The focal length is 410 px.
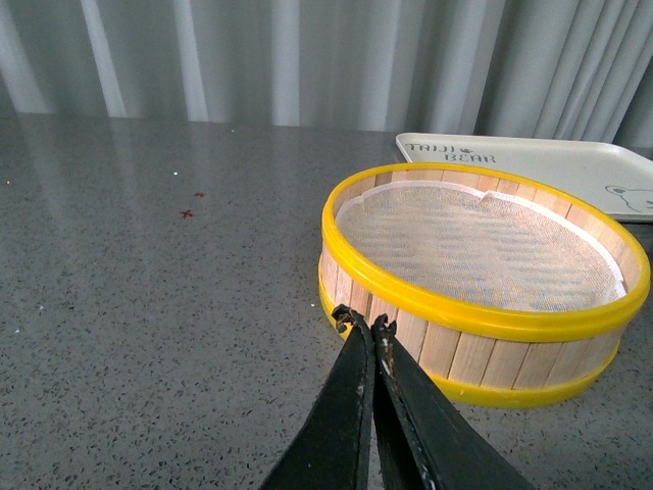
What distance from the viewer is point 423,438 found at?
0.064 m

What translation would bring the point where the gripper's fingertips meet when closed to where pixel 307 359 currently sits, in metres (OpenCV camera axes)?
(-0.020, 0.047, 0.155)

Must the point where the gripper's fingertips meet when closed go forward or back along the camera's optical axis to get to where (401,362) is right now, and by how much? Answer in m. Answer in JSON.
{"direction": "back", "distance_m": 0.019}

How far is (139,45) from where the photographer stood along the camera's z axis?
2.134 feet

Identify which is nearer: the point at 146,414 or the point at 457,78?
the point at 146,414

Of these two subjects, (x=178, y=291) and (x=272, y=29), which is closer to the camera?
(x=178, y=291)

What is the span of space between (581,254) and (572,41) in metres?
0.489

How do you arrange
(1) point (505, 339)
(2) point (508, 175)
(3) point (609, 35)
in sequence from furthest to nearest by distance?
(3) point (609, 35)
(2) point (508, 175)
(1) point (505, 339)

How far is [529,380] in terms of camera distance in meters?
0.224

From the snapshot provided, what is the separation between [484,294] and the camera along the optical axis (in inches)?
10.97

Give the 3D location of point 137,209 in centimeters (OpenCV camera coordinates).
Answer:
(-19.6, -4.3, 42.2)

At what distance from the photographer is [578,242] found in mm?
328

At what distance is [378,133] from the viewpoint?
2.366ft

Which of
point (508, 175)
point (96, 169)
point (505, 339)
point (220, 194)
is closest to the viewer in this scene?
point (505, 339)

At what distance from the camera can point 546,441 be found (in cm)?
21.7

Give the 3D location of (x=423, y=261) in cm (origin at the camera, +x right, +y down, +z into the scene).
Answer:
(7.5, 0.8, 31.0)

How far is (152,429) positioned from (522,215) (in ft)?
1.103

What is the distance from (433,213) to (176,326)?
24.1cm

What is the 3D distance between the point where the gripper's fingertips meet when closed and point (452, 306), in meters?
0.121

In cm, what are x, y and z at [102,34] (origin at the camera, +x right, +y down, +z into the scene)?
(-34.1, -33.1, 61.5)

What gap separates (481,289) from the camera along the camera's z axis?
0.283 metres

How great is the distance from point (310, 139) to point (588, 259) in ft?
1.521

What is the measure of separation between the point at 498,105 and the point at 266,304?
24.12 inches

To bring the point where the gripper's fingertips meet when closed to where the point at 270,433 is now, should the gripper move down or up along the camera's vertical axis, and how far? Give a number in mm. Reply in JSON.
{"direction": "down", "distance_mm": 74}

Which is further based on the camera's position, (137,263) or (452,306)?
(137,263)

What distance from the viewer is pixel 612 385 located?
25.3 centimetres

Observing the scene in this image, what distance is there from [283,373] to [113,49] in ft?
2.055
